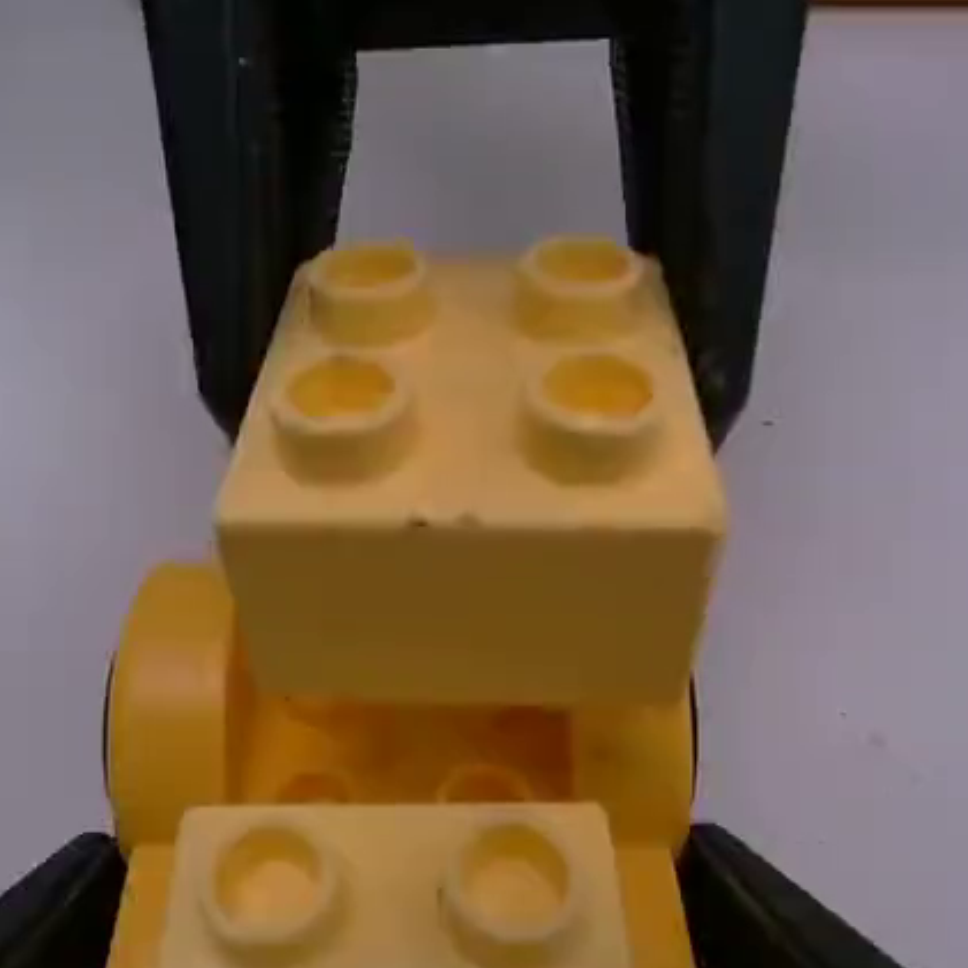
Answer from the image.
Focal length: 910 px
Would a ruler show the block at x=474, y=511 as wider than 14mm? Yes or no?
Yes
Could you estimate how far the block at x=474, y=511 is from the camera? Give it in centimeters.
About 5.9cm
